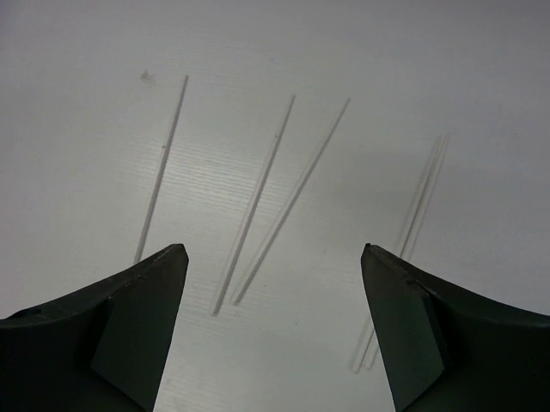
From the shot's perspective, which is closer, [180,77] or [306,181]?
[306,181]

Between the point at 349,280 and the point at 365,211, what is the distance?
0.065 metres

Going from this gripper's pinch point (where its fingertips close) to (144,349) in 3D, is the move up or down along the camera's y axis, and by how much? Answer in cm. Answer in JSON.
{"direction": "down", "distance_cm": 2.4}

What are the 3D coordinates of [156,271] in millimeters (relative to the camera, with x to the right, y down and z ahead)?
(-38, 22, 113)

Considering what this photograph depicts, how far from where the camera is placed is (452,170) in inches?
12.46

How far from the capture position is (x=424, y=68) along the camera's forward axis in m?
0.342

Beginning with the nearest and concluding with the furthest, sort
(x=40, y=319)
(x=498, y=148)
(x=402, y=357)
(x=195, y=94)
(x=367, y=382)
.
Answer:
(x=40, y=319)
(x=402, y=357)
(x=367, y=382)
(x=498, y=148)
(x=195, y=94)

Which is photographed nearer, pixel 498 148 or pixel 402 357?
pixel 402 357

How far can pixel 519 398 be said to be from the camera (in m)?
0.056

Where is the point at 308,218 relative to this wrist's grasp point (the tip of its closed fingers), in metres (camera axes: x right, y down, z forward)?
(0.035, -0.008, 0.172)

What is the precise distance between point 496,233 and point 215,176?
0.266 m

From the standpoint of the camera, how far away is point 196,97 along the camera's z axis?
36.2cm

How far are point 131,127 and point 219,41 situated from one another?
0.447 feet

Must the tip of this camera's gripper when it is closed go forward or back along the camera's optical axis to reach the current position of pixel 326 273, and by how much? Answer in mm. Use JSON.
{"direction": "forward", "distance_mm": 159}

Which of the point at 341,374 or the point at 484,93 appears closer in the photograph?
the point at 341,374

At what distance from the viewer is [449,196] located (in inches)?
12.26

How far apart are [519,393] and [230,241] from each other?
11.01 inches

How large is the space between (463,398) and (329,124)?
0.296 meters

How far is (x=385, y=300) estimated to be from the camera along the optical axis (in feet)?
0.378

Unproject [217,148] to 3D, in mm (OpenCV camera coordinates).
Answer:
(-55, -58, 346)

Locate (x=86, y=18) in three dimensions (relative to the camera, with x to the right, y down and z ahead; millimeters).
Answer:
(-223, -224, 402)

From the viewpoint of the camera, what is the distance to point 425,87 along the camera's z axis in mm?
338

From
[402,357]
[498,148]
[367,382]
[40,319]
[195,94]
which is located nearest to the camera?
[40,319]

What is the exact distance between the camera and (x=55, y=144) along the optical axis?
36.7cm

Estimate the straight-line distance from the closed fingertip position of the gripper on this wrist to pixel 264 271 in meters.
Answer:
0.170

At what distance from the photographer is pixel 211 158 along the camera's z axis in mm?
345

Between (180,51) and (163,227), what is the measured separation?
19.8 cm
